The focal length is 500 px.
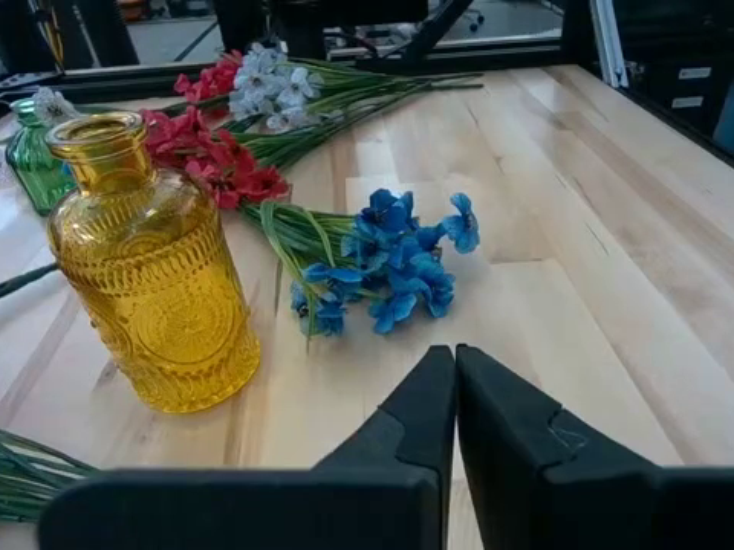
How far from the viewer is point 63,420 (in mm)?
246

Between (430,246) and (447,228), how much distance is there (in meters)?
0.016

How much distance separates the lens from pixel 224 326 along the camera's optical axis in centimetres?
23.0

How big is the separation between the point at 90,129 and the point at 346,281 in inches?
4.94

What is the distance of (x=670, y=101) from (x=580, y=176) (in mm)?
428

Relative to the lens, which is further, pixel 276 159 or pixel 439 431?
pixel 276 159

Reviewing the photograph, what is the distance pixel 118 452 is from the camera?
22.8 cm

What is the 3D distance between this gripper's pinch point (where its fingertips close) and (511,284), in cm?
19.8

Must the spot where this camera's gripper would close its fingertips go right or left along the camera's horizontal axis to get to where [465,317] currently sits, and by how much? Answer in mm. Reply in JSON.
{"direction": "right", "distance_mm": 36}

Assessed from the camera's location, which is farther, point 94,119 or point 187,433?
point 187,433

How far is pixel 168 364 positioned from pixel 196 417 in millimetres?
33

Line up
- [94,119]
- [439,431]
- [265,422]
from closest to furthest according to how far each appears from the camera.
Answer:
[439,431] → [94,119] → [265,422]

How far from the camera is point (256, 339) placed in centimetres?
26.2

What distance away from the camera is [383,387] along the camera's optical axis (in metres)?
0.242

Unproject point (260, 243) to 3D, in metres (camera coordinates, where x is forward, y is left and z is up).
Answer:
(0.355, 0.073, 0.022)

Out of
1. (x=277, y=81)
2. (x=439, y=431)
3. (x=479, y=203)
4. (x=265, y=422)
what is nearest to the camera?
(x=439, y=431)

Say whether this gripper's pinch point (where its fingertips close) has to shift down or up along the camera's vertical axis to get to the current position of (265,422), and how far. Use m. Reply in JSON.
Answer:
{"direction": "down", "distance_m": 0.048}

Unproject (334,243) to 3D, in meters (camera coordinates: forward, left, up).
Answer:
(0.303, 0.019, 0.019)

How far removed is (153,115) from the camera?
1.405 feet

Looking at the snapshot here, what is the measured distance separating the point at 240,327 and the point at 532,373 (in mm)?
144

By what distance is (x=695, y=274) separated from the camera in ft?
0.935

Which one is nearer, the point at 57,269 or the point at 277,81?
the point at 57,269

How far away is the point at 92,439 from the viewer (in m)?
0.236

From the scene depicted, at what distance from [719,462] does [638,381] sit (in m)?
0.048

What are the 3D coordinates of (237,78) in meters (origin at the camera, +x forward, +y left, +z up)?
(0.518, 0.130, 0.200)

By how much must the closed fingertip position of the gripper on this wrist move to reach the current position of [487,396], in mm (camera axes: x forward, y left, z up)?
(-30, 1, 1)

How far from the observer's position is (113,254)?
0.194 meters
